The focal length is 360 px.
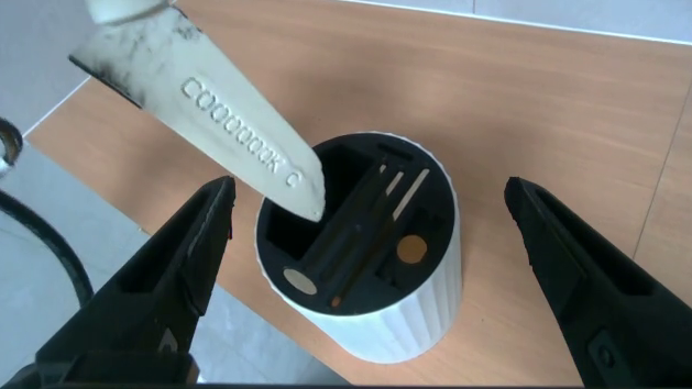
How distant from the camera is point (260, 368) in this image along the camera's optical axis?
50.76 inches

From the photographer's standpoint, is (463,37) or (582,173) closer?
(582,173)

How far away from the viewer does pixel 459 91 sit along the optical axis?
0.559m

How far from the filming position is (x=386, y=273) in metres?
0.228

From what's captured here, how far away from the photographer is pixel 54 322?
3.308 ft

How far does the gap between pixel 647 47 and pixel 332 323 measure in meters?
0.590

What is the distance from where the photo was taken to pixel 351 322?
23.1 cm

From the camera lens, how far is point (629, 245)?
38.1 cm

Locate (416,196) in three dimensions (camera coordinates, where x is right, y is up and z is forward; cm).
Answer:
(4.8, -0.1, 24.6)

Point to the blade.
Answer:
[233,119]

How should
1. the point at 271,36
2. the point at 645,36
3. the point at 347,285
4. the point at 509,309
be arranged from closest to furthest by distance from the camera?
1. the point at 347,285
2. the point at 509,309
3. the point at 645,36
4. the point at 271,36

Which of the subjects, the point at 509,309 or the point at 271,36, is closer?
the point at 509,309

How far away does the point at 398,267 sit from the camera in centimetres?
22.8

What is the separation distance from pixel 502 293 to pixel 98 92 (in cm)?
100.4

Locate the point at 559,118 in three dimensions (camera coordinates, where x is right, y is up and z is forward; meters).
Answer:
(0.290, 0.104, 0.485)

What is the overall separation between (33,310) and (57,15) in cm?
75.9

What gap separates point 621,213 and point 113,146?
0.883m

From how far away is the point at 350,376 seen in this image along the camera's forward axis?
1.262 feet
